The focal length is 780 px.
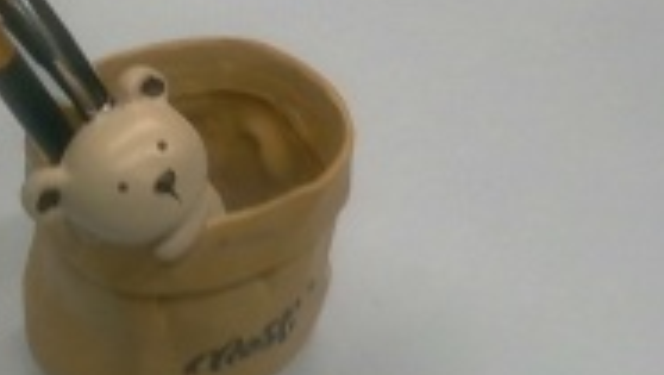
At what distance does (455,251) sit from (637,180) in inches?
3.64

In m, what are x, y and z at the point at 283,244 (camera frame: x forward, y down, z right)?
(0.178, 0.013, -0.011)

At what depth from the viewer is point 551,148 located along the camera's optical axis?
32.1 cm

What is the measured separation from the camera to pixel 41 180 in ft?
0.46

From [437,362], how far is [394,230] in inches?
2.10

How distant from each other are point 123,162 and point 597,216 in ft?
0.68

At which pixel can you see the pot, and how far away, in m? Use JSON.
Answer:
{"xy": [183, 287], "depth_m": 0.167}

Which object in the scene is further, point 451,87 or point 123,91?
point 451,87

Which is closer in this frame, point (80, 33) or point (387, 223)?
point (387, 223)

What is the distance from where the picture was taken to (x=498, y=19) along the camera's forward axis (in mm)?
389

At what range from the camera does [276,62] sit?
0.21m

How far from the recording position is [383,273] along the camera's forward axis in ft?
0.85

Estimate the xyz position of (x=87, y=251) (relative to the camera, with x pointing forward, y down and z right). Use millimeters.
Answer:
(160, 13, -51)

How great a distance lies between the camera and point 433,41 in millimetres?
366

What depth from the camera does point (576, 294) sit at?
0.27 metres

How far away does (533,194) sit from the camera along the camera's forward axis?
0.30 meters

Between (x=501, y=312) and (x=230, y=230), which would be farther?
(x=501, y=312)

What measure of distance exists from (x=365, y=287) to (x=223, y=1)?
175 millimetres
